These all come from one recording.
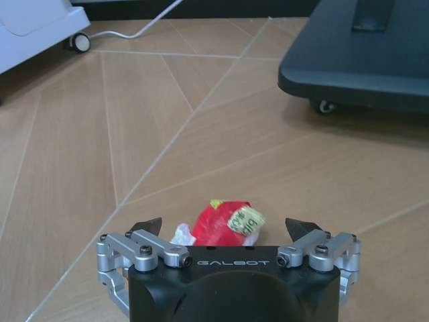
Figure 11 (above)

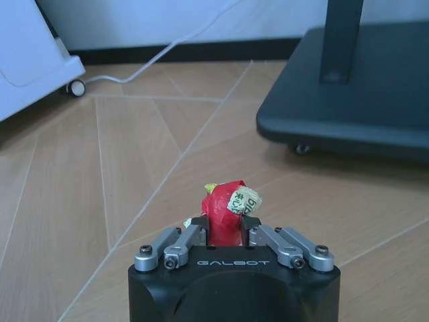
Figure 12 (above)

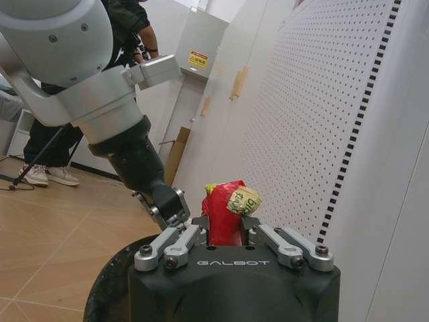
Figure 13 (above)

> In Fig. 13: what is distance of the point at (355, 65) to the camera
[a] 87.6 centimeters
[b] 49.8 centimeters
[b]
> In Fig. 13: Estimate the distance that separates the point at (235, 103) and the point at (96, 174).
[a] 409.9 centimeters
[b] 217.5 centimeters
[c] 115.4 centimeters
[b]
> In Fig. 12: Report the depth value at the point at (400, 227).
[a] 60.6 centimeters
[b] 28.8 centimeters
[b]
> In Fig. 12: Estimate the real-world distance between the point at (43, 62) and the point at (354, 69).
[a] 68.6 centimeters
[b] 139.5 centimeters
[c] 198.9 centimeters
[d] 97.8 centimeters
[a]
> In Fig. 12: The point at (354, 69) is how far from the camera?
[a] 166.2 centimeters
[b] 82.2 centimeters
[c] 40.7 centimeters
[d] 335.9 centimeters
[c]
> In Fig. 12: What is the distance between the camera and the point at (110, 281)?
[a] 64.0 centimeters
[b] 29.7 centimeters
[b]
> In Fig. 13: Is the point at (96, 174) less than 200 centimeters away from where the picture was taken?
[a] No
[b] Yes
[a]
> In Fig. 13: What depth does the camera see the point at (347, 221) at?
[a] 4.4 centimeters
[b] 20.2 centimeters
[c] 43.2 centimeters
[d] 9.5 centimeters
[c]
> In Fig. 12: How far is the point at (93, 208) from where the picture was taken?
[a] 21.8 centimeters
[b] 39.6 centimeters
[b]
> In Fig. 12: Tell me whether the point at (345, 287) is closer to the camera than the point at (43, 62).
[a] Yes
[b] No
[a]
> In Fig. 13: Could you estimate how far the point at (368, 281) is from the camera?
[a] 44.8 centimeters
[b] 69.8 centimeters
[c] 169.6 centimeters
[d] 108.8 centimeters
[a]
